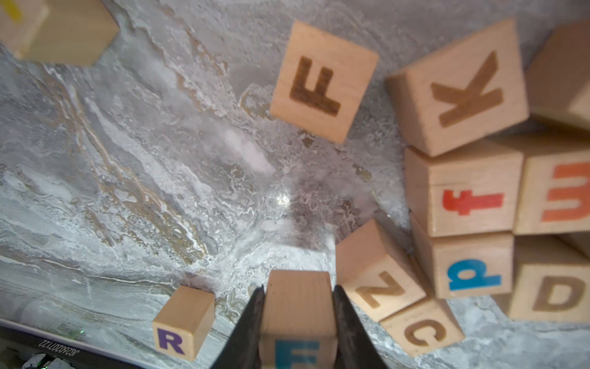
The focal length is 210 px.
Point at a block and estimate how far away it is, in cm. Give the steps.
Location: (326, 69)
Edge pixels: (281, 66), (361, 100)
Size in the image = √((361 - 281)² + (100 - 66)²) = 87 px
Actual size ≈ 2.9 cm
Depth = focal length · actual size / size in the image = 210 · 2.9 / 87 = 7.0 cm
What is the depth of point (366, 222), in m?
0.12
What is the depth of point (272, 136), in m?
0.11
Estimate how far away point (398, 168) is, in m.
0.10
